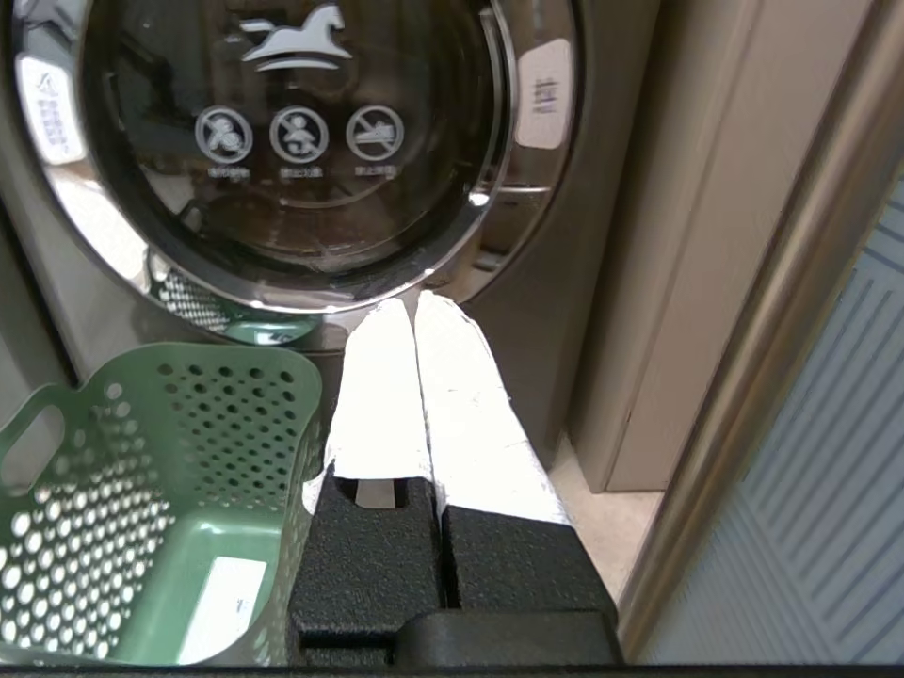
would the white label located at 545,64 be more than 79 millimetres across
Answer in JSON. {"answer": false}
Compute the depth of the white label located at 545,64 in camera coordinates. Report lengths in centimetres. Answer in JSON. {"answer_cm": 55.8}
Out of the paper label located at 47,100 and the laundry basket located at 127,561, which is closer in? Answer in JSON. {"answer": "paper label"}
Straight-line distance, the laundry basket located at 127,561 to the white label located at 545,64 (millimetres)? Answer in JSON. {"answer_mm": 734}
